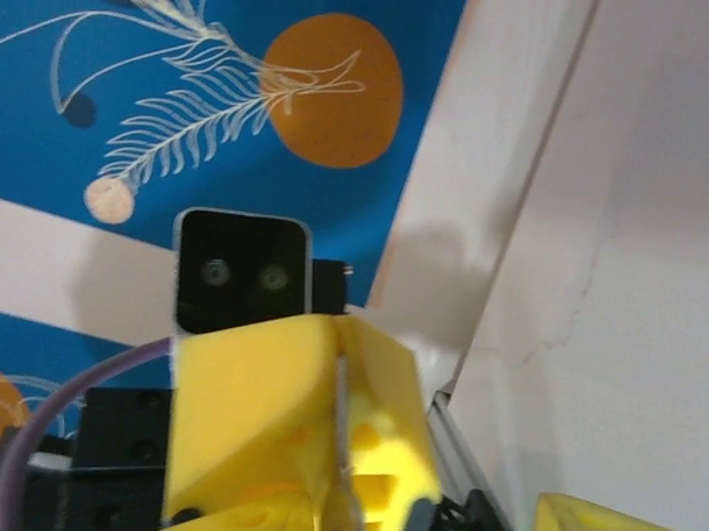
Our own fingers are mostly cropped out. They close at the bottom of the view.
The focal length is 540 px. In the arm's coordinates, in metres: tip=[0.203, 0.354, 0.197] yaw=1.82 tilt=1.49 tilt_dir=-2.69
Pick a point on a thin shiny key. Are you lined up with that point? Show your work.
Thin shiny key: at (342, 449)
Where the gripper would land, going straight down: (424, 518)
Error right in the picture ≈ 0.012 m (measured parallel to the ground, though from here the point appears left of the landing spot)
Error up in the picture ≈ 0.001 m
Picture right, in the arm's axes = (cos(yaw), sin(yaw)) = (cos(1.82), sin(1.82)) = (-0.247, 0.969)
Picture up, in the arm's axes = (-sin(yaw), cos(yaw)) = (-0.969, -0.247)
Move = error right × picture right + error up × picture up = 0.012 × (-0.247, 0.969) + 0.001 × (-0.969, -0.247) = (-0.004, 0.011) m
Target = tip + move = (0.203, 0.354) + (-0.004, 0.011) = (0.199, 0.365) m
Distance to move = √((-0.004)² + 0.011²) = 0.012 m
Lined up (within 0.02 m)? 0.012 < 0.02, so yes
